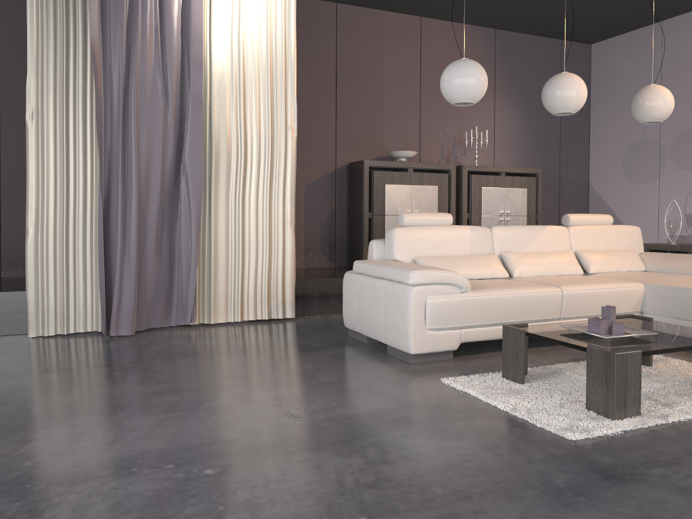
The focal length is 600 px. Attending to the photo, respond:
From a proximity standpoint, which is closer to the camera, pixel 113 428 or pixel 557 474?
pixel 557 474

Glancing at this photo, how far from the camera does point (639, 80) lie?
22.6ft

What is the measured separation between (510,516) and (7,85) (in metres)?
5.01

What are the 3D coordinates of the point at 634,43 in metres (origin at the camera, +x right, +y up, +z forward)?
(3.35, 2.16, 6.93)

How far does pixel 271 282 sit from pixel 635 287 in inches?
103

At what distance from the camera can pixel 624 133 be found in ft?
23.2

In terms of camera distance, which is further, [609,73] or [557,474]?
[609,73]

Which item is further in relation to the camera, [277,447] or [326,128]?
[326,128]

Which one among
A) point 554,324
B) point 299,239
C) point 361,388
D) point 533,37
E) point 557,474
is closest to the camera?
point 557,474

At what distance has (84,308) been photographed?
4.13 metres

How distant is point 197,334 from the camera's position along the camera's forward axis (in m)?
4.14

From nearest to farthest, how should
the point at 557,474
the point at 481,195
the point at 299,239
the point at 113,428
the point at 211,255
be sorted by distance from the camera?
the point at 557,474 → the point at 113,428 → the point at 211,255 → the point at 299,239 → the point at 481,195

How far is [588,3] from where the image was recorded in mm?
6065

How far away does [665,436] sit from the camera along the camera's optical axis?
2272mm

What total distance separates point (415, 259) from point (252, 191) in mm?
1417

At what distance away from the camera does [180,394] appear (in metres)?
2.77

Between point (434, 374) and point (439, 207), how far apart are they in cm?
323

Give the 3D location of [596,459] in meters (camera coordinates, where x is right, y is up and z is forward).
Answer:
(0.86, -0.79, 2.05)

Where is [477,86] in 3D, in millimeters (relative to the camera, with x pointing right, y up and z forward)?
(827, 905, 3767)

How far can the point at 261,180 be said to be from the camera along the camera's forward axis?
15.2 ft

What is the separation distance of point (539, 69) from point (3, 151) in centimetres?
577

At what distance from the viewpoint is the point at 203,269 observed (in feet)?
14.7

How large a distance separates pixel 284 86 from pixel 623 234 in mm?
2986
